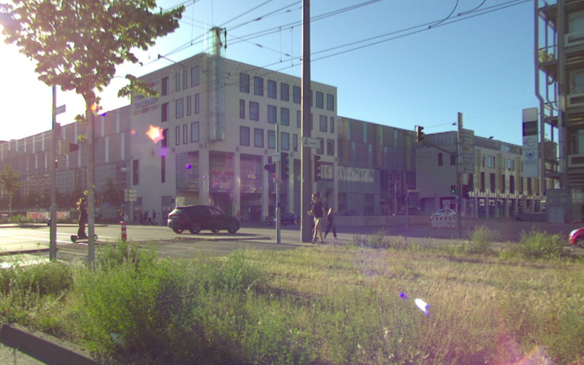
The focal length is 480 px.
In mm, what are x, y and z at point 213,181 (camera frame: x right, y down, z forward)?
(-10756, -76, 63886)

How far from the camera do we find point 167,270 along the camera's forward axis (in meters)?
8.89

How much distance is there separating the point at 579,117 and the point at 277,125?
4004 cm

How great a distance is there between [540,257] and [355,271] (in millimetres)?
6200

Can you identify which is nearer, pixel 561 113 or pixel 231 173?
pixel 561 113

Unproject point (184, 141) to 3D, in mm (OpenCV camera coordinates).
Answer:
(-14250, -5229, 61637)

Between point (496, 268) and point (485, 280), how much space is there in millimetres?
2568

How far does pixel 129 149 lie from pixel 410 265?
66.1 metres

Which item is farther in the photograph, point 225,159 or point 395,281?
point 225,159

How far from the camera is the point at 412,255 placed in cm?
1355

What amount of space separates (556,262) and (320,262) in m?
5.39

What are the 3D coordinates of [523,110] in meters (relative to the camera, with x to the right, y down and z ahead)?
(17.21, -5.26, 38.07)

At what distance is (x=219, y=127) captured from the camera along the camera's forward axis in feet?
193

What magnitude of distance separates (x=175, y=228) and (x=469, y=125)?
19628mm

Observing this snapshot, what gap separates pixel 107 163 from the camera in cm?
7504

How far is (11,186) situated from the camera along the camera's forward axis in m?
47.0

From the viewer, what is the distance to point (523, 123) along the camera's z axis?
3810 cm

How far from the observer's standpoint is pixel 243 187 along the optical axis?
67619 mm

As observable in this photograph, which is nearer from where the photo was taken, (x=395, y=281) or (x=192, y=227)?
(x=395, y=281)

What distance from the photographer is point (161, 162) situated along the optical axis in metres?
64.8

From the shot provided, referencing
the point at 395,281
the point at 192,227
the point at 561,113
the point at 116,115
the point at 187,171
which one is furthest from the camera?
the point at 116,115

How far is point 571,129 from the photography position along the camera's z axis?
1403 inches

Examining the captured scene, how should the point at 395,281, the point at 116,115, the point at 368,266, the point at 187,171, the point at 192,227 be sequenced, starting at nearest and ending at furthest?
1. the point at 395,281
2. the point at 368,266
3. the point at 192,227
4. the point at 187,171
5. the point at 116,115
